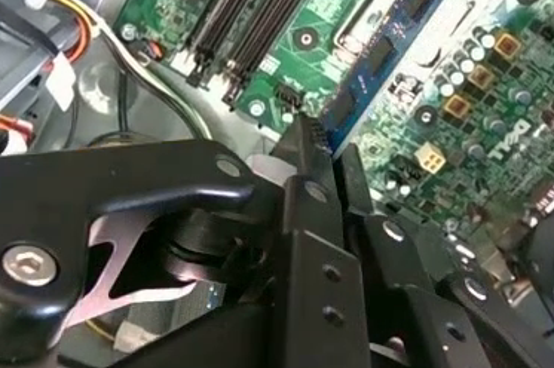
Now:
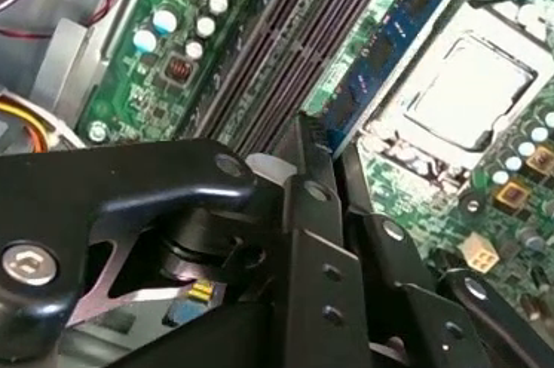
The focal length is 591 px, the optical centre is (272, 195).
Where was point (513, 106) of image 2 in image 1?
[456, 28]
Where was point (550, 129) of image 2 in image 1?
[486, 50]
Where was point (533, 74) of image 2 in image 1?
[472, 3]
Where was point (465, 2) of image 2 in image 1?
out of view
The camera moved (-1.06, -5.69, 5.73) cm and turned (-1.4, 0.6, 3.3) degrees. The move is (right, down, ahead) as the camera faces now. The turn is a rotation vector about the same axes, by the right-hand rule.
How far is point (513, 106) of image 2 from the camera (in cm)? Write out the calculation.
In image 1: (456, 28)
Lens distortion: small
With the camera's turn undone = (456, 28) rotated by (1.4, -0.6, -3.3) degrees = (440, 3)
Disparity in y = 3 − 106 = -103 px
Pixels from centre = 3 − 195 = -192 px
Depth = (focal length × move down − pixels from centre × move ahead) ÷ disparity = (591 × (-5.69) − (-192) × 5.73) ÷ (-103) = (-3362.79 − (-1100.16)) ÷ (-103) = -2262.63 ÷ (-103) = 22.0 cm
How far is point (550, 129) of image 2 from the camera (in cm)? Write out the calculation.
In image 1: (486, 50)
Lens distortion: small
With the camera's turn undone = (486, 50) rotated by (1.4, -0.6, -3.3) degrees = (471, 23)
Disparity in y = 23 − 129 = -106 px
Pixels from centre = 23 − 195 = -172 px
Depth = (focal length × move down − pixels from centre × move ahead) ÷ disparity = (591 × (-5.69) − (-172) × 5.73) ÷ (-106) = (-3362.79 − (-985.56)) ÷ (-106) = -2377.23 ÷ (-106) = 22.4 cm
